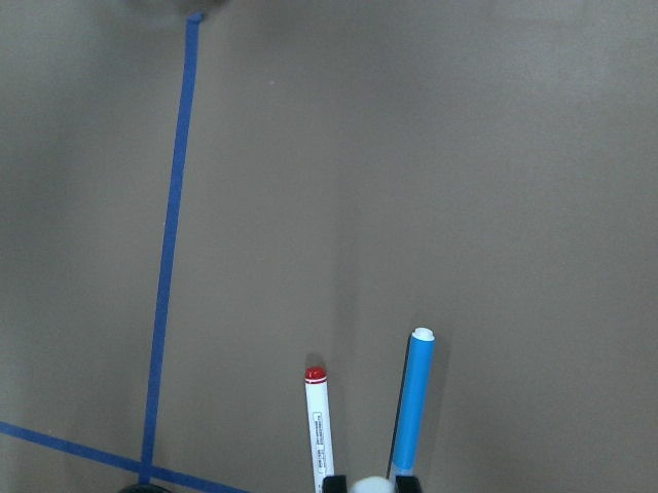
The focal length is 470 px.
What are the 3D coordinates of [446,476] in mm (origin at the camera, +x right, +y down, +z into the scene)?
(81, 159, 325)

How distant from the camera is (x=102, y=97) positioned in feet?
1.180

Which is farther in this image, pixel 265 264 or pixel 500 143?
pixel 265 264

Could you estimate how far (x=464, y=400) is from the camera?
32.1cm

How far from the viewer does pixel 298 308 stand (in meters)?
0.340

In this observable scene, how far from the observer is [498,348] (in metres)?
0.316

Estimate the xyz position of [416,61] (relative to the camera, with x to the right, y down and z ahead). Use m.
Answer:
(0.059, -0.123, 0.317)

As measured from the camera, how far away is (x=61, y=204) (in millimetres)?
370

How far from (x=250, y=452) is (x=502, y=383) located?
0.188 meters

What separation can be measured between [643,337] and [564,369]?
52 mm

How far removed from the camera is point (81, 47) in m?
0.361

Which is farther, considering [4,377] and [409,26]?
[4,377]

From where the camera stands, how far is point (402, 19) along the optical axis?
318 mm

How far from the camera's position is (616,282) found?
302 mm

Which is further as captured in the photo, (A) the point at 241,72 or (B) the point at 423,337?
(A) the point at 241,72

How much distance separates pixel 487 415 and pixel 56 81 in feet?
1.320

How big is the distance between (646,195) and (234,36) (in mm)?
294
